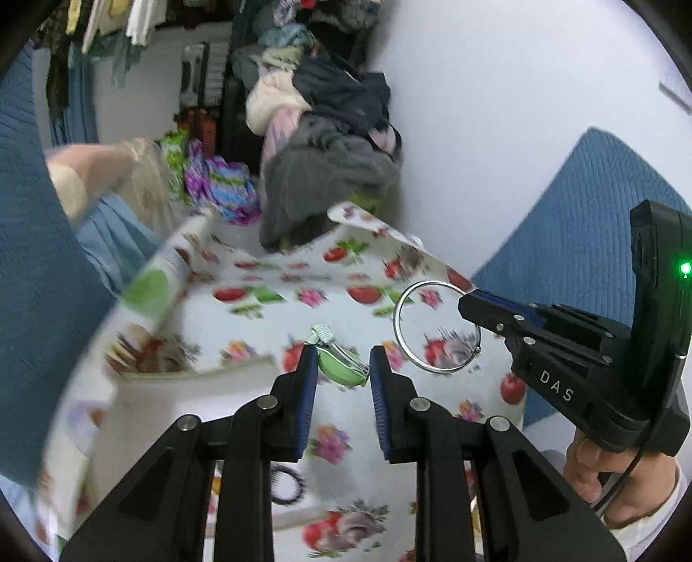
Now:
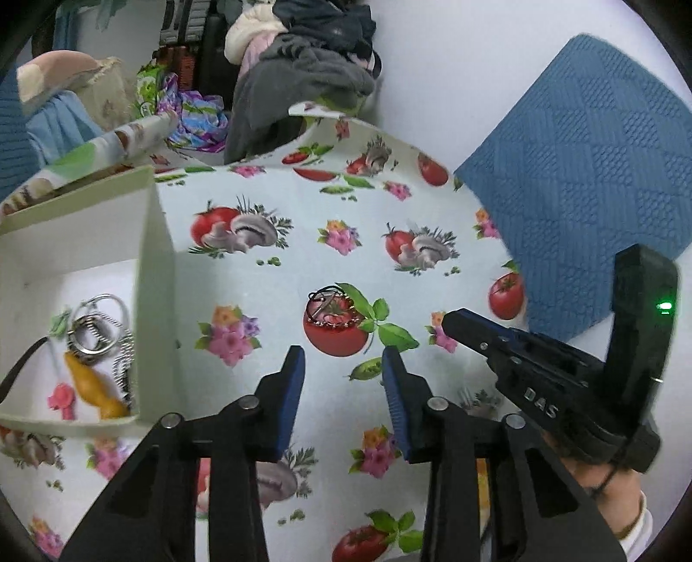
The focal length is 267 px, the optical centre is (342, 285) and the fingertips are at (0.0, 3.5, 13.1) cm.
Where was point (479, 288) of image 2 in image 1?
[494, 381]
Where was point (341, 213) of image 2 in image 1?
[391, 333]
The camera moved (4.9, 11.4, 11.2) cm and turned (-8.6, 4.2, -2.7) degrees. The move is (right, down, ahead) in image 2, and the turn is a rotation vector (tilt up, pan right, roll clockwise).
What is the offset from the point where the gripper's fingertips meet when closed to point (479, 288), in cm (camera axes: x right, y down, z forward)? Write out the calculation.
In image 1: (494, 381)
Lens distortion: too large to triangulate
Depth ≈ 32.5 cm
Right of the camera ≈ 18.3 cm
Down from the camera ≈ 0.4 cm
Offset = (right, down, depth) − fingertips = (18.3, 0.4, 32.5) − (0.0, 3.5, 13.1) = (18.3, -3.1, 19.4) cm
Would closing now pinch that exact spot? no
